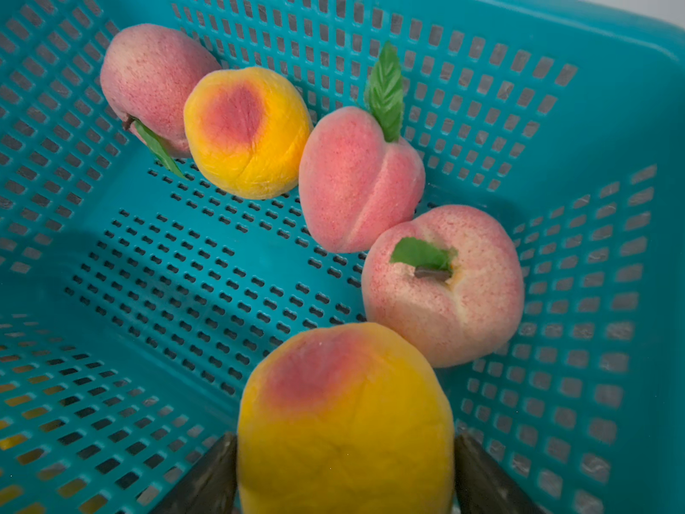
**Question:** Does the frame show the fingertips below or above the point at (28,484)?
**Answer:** above

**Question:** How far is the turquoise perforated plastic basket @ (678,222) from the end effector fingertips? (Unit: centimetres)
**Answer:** around 12.6 centimetres

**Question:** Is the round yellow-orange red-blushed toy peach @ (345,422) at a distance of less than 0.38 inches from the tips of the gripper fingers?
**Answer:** no

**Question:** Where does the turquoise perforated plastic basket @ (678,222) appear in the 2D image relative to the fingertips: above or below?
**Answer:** above

